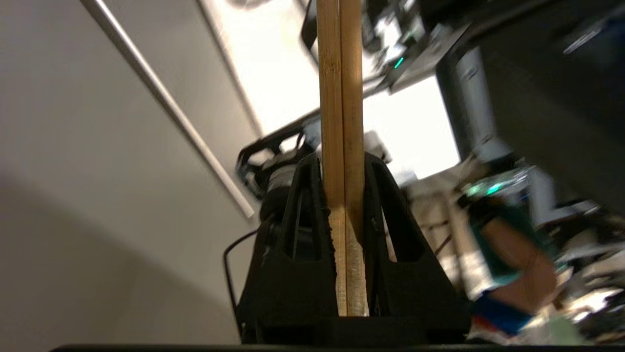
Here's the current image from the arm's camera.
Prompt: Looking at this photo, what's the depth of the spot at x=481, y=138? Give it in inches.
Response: It's 15.2in away.

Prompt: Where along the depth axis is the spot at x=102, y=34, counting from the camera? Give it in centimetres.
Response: About 36.0cm from the camera.

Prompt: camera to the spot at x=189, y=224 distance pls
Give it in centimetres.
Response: Depth: 47.0cm.

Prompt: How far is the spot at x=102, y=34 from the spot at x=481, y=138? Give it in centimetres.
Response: Estimated: 46.3cm.

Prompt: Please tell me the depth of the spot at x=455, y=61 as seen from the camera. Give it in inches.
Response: About 13.3in from the camera.

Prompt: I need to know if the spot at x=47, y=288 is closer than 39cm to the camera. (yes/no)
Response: Yes.

